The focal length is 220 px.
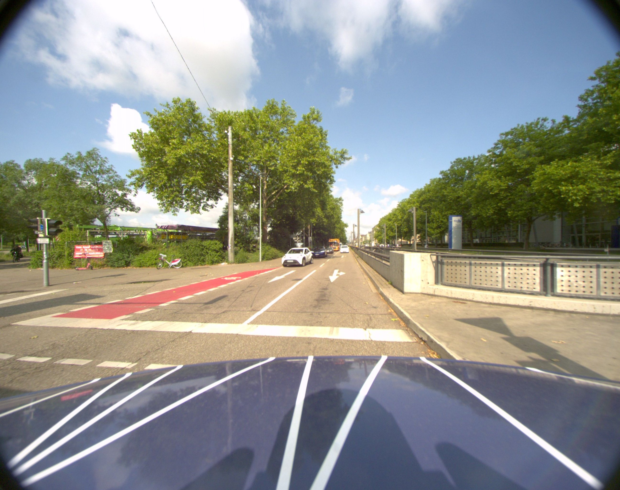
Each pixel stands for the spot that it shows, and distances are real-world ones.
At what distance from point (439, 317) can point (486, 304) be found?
0.84m

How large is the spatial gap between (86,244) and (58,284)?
25.6ft

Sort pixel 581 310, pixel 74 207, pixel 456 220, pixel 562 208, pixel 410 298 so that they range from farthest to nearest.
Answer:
pixel 456 220, pixel 562 208, pixel 74 207, pixel 410 298, pixel 581 310

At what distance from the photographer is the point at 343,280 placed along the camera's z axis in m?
12.5

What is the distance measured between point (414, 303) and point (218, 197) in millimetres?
23174

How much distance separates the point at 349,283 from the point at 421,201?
179 feet

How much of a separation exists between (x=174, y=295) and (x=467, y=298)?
9095 mm

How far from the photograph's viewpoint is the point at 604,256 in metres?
21.6

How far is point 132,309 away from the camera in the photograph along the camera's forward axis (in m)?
6.28

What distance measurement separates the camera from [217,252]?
1833cm

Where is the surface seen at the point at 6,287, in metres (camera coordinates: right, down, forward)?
(-14.70, 1.92, 10.50)

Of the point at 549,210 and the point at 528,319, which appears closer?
the point at 528,319

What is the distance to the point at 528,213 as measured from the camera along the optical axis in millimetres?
23678

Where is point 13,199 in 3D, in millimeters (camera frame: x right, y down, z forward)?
(-23512, -3743, 17180)

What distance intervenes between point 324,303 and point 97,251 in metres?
19.5

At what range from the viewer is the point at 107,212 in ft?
51.9

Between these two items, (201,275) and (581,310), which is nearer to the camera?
(581,310)

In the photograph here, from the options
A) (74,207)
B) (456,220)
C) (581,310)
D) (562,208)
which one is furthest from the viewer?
(456,220)

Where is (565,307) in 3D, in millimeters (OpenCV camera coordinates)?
(3680, 867, 3156)

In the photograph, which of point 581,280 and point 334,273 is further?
point 334,273

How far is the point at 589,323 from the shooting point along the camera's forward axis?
299 centimetres

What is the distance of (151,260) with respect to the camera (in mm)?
16144

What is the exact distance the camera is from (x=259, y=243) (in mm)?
23207
